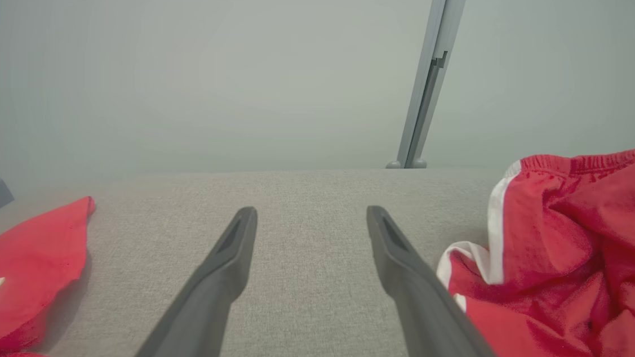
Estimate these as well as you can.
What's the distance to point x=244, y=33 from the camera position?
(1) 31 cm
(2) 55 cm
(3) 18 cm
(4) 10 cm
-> 2
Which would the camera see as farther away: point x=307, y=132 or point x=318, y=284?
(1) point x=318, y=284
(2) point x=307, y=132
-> 2
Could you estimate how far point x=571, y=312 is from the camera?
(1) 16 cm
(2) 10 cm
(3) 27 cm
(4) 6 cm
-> 1
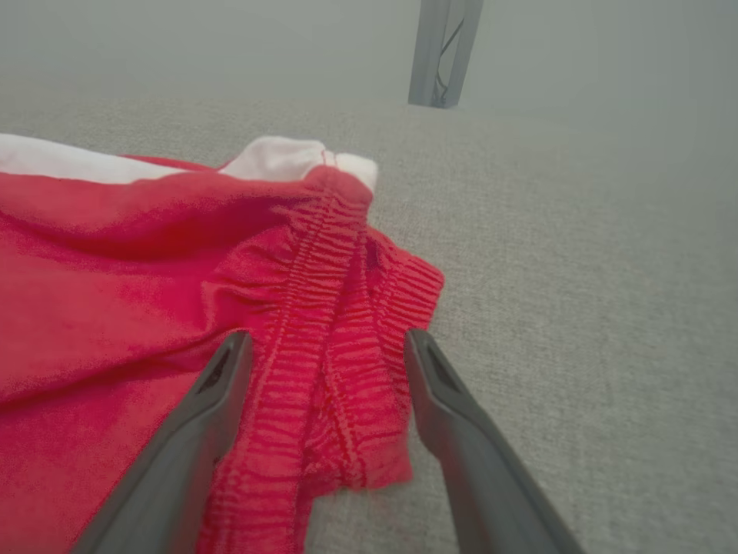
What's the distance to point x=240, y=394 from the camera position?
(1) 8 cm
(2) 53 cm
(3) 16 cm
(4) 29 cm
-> 1
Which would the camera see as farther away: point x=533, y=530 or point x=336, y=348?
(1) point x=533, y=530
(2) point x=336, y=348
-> 2
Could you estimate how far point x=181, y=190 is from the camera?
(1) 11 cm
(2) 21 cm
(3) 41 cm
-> 1
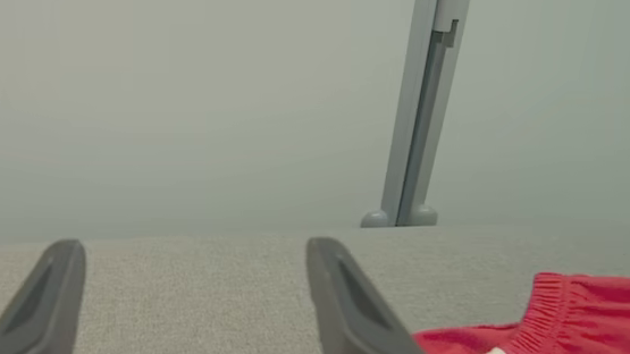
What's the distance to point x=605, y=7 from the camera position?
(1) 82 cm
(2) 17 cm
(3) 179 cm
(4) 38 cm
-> 1
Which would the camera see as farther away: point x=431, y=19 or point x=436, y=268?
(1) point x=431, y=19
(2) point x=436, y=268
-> 1
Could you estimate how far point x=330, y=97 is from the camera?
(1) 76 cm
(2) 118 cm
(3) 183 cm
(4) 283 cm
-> 1
